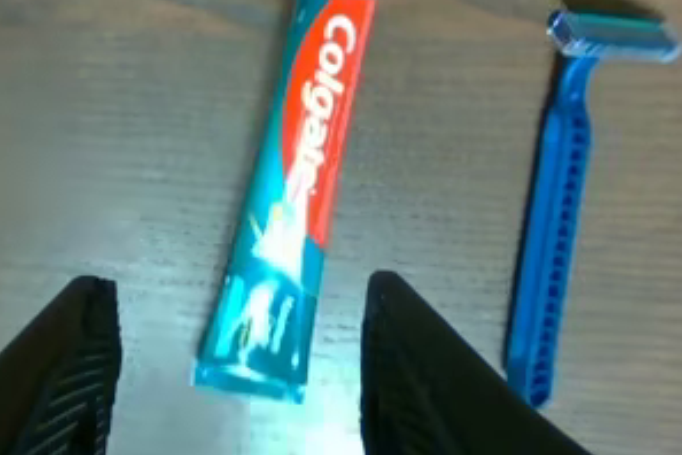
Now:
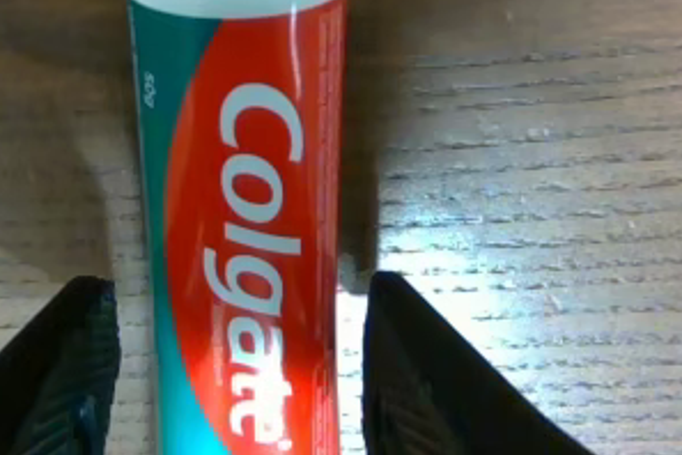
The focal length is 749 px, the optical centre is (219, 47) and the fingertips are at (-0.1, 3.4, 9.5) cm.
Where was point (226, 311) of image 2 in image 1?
[306, 113]
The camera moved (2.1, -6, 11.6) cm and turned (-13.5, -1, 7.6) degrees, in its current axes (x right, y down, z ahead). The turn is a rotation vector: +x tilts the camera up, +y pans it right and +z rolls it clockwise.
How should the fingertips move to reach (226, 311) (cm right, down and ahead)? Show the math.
Match in image 1: (306, 113)
Lens distortion: small
Without the rotation = (306, 113) rotated by (13.5, 1, -7.6) degrees = (316, -77)
Parallax in y = -77 - 311 = -388 px
Pixels from centre = -77 - 47 = -124 px
Depth = (focal length × move down - pixels from centre × move ahead) / parallax = (749 × (-6) - (-124) × 11.6) / (-388) = (-4494 - (-1438.4)) / (-388) = -3055.6 / (-388) = 7.9 cm
Right of the camera = (x - centre x) × depth / focal length = (226 - 219) × 7.9 / 749 = 0.1 cm
Down from the camera = (y - centre y) × depth / focal length = (311 - 47) × 7.9 / 749 = 2.8 cm
Offset = (right, down, depth) - fingertips = (0.1, 2.8, 7.9) - (-0.1, 3.4, 9.5) = (0.2, -0.6, -1.6) cm
Between the fingers? maybe
